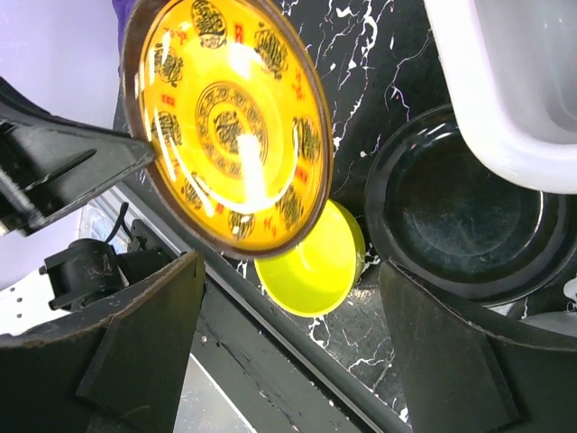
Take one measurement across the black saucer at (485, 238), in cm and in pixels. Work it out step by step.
True span ≈ 15.6 cm
Opposite edges: (378, 155), (551, 280)
Apparent span = √((551 − 378)² + (280 − 155)²) = 213 px
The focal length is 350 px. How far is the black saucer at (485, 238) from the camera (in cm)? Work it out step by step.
Depth = focal length × true span ÷ apparent span = 350 × 15.6 ÷ 213 = 25.6 cm
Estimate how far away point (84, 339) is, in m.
0.067
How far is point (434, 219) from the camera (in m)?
0.285
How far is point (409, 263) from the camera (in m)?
0.292
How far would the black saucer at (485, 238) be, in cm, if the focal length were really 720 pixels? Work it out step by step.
Depth = focal length × true span ÷ apparent span = 720 × 15.6 ÷ 213 = 52.7 cm
